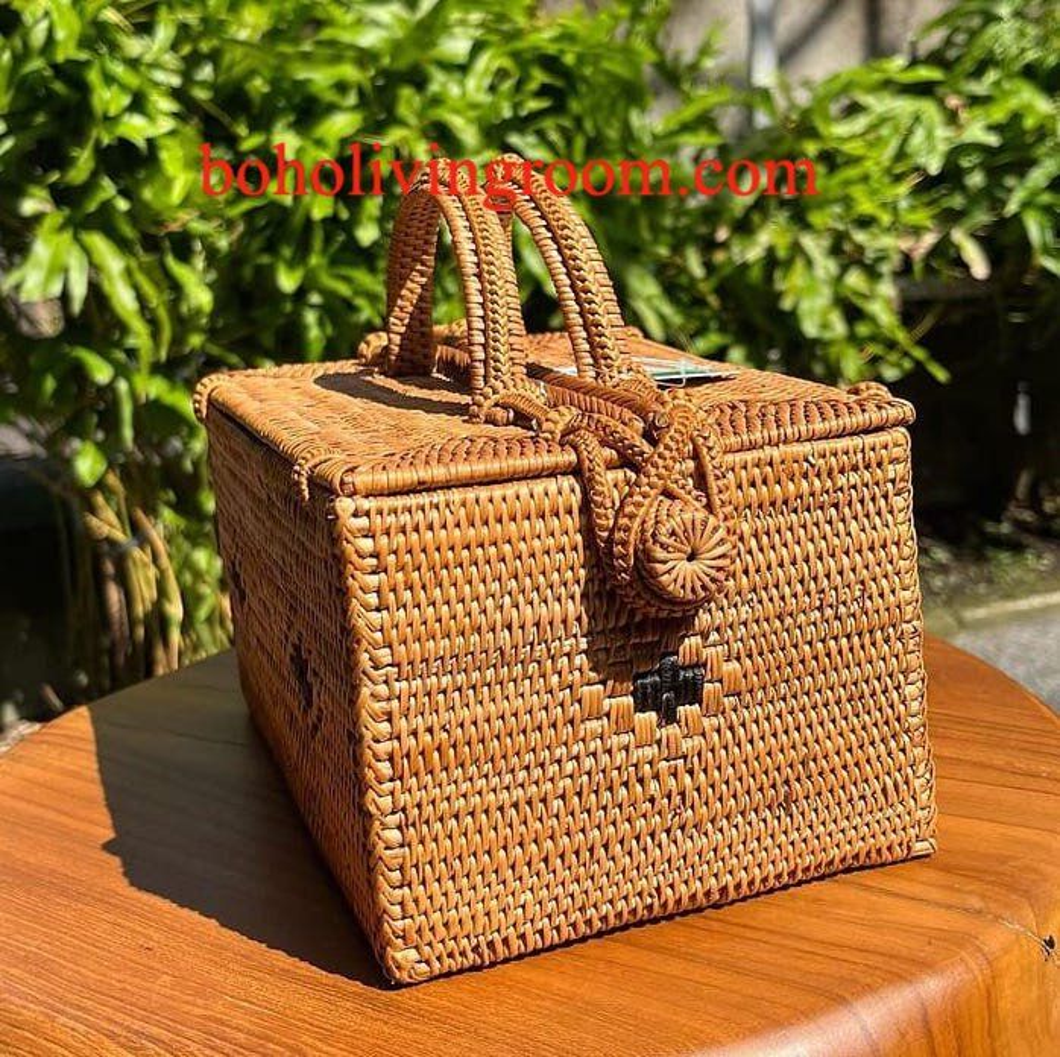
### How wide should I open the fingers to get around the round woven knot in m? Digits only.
0.032

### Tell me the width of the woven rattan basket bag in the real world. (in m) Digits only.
0.208

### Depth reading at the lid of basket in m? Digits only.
0.612

